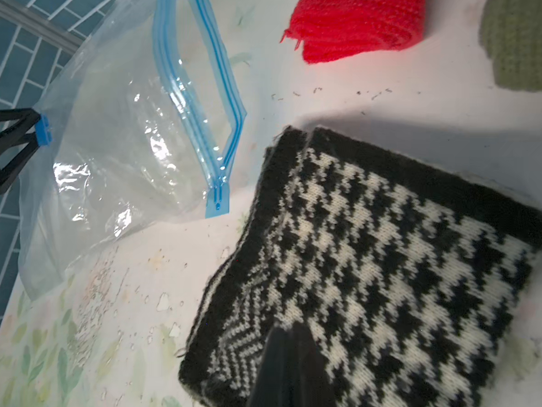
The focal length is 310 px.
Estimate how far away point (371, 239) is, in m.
0.18
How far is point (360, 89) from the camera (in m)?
0.28
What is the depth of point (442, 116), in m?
0.23
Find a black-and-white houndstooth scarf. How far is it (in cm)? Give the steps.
Location: (384, 251)
Opposite edges: (231, 256), (495, 357)
Span in pixels = sqrt((495 - 231)**2 + (357 - 256)**2) = 283 px
Actual span ~ 17.8 cm
Distance = focal length * actual span / span in pixels = 310 * 17.8 / 283 = 19.5 cm
